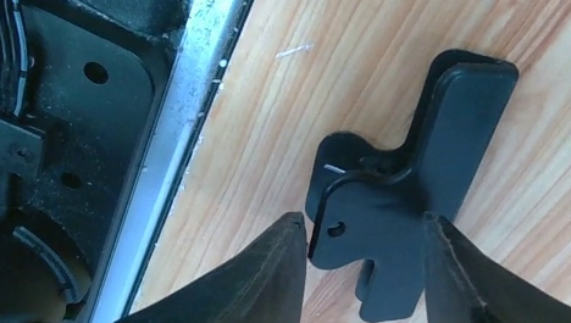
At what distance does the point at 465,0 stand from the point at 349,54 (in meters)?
0.032

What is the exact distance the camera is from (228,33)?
0.459ft

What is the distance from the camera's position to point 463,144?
137mm

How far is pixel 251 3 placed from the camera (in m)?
0.135

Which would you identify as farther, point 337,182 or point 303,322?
point 303,322

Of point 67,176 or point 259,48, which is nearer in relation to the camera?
point 259,48

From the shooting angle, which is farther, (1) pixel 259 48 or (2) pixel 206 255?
(2) pixel 206 255

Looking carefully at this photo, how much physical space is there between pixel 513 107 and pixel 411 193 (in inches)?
1.45

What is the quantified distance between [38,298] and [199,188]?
0.194 ft

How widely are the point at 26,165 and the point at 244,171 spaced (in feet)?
0.214

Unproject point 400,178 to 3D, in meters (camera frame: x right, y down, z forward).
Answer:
(0.033, 0.005, 0.145)

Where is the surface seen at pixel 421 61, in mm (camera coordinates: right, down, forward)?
(35, -26, 132)

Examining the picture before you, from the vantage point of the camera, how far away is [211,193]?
0.570ft

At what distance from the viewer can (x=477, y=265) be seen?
9.7 centimetres

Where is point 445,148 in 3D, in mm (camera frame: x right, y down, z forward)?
(44, -4, 137)

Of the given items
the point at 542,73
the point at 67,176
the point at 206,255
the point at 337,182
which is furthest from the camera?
the point at 206,255

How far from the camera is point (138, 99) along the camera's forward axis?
148 mm

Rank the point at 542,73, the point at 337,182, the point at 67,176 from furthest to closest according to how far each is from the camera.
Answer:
the point at 67,176 → the point at 337,182 → the point at 542,73

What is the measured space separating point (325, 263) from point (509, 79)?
7.9 centimetres

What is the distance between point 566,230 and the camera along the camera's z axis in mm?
153

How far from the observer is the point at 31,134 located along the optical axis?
161 mm

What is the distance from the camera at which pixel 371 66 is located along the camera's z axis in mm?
136
